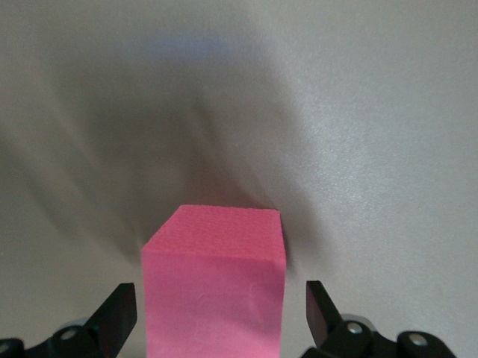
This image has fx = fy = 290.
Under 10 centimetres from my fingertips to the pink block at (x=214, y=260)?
Yes.
